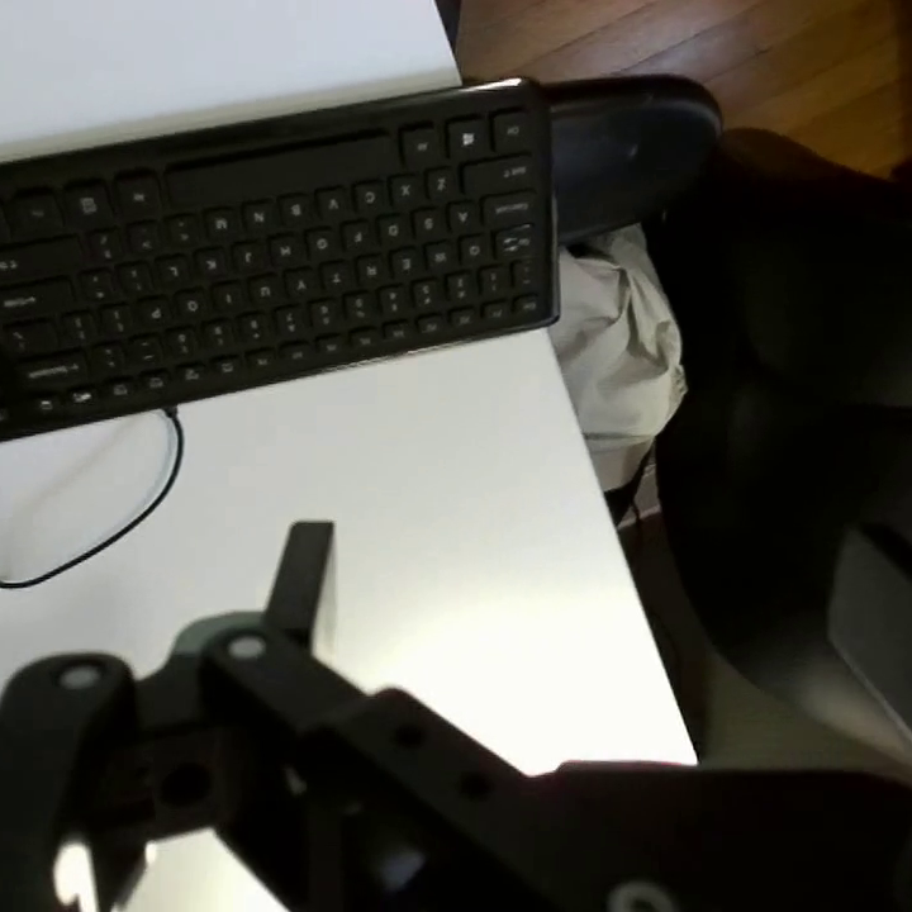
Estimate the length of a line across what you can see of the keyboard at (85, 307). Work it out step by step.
Real size ≈ 13.5 cm
Opposite edges: (59, 153), (105, 417)
Size in the image = √((105 − 59)² + (417 − 153)²) = 268 px
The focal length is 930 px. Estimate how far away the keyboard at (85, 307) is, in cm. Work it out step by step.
Distance = focal length × real size ÷ size in the image = 930 × 13.5 ÷ 268 = 46.8 cm
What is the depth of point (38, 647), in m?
0.599
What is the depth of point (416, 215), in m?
0.482
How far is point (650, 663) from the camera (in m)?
0.756
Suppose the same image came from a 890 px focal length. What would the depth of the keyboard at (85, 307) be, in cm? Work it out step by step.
Distance = focal length × real size ÷ size in the image = 890 × 13.5 ÷ 268 = 44.8 cm
